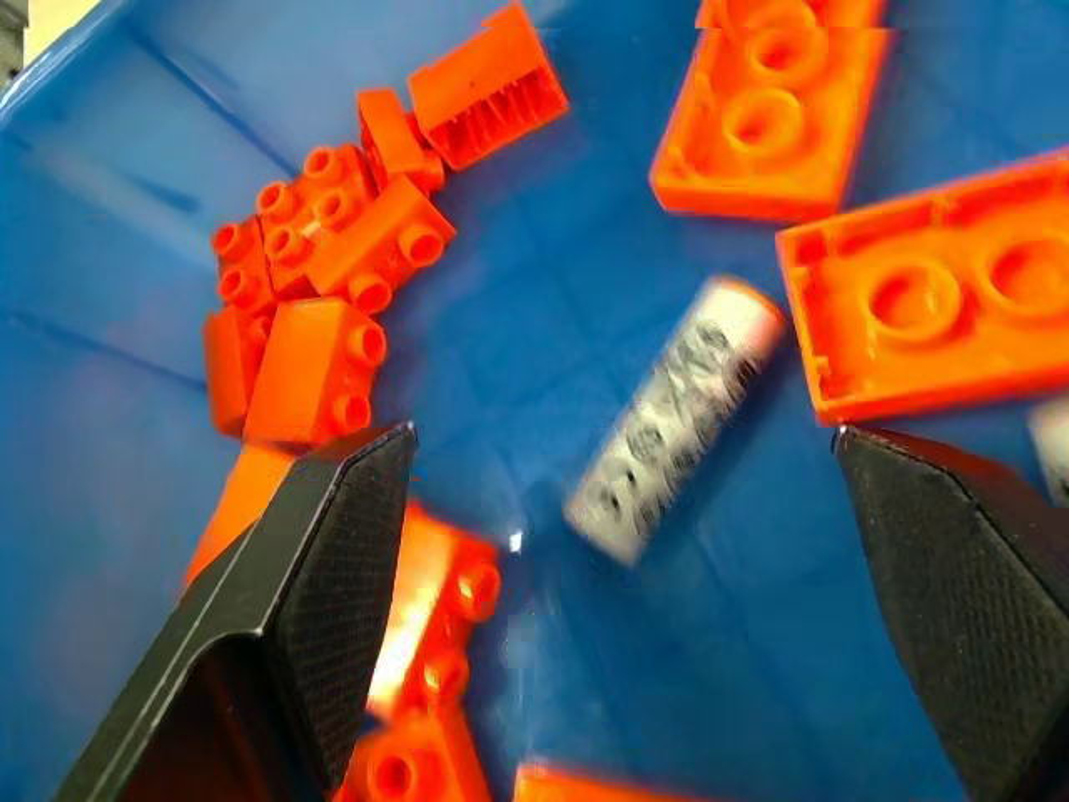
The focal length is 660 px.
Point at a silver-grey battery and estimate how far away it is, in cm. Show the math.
Pixel: (729, 333)
Endpoints: (594, 543), (756, 292)
Size in the image = √((756 - 594)² + (543 - 292)²) = 299 px
Actual size ≈ 5.0 cm
Depth = focal length · actual size / size in the image = 660 · 5.0 / 299 = 11.0 cm
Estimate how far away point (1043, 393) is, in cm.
9.3
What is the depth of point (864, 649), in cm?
9.3
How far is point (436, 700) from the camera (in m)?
0.107
